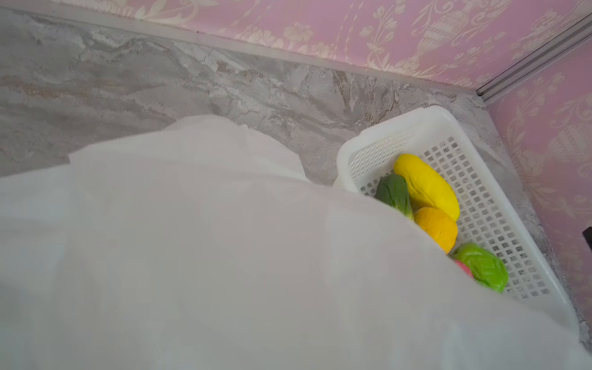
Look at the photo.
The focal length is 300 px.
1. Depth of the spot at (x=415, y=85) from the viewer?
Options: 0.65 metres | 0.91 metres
0.65 metres
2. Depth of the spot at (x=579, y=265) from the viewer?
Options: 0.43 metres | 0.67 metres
0.67 metres
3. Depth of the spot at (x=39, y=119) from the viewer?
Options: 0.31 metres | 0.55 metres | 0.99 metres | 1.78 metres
0.31 metres
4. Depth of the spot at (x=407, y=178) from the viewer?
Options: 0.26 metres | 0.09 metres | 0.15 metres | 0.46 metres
0.46 metres
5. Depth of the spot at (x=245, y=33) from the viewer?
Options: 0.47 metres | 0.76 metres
0.47 metres
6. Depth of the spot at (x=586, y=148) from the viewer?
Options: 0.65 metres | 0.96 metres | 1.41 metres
0.65 metres
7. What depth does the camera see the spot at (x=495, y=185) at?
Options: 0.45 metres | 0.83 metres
0.45 metres
